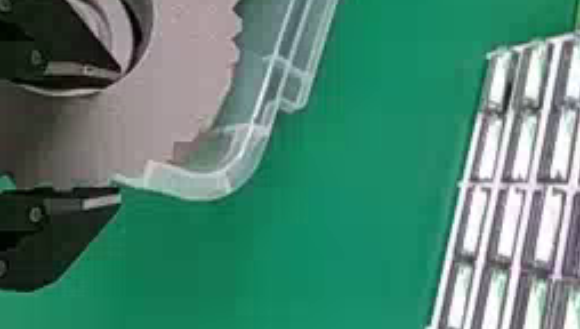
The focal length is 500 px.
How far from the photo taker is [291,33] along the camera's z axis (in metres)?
0.295

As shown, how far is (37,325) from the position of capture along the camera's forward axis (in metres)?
0.357

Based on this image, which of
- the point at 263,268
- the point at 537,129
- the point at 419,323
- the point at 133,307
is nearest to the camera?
the point at 133,307

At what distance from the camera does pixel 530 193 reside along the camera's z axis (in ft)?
1.518

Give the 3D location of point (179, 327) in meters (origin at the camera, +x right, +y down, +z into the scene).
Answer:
(-0.087, 0.129, 0.403)

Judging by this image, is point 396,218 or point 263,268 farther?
point 396,218

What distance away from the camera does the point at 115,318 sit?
380 mm

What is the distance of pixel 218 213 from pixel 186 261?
0.150 feet

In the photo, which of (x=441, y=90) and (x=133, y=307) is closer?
(x=133, y=307)

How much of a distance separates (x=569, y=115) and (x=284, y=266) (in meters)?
0.303

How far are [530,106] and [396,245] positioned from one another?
0.200 metres

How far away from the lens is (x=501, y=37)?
0.586m

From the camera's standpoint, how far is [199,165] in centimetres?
29.4

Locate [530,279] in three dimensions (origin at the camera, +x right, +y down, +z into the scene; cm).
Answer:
(21.6, 10.4, 43.4)

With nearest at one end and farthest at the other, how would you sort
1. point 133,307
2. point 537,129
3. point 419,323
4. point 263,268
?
point 133,307
point 263,268
point 537,129
point 419,323

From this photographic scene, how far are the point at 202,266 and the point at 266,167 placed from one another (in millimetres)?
98

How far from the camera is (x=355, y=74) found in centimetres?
48.7

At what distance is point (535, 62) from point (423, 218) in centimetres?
20.3

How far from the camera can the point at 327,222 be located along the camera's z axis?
18.47 inches

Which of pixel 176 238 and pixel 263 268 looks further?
pixel 263 268

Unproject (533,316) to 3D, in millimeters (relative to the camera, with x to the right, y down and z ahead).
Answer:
(211, 132, 422)

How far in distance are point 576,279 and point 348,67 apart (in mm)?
276

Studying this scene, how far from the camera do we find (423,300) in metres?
0.523
